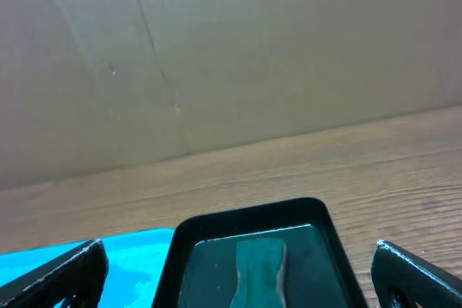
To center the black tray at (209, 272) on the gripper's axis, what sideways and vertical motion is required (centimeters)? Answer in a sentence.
It's 3.5 cm to the left and 19.2 cm down in the gripper's frame.
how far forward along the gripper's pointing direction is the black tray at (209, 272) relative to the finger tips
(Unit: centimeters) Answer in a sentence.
In the gripper's forward direction, the gap from the tips to the black tray at (209, 272) measures 16.6 cm.
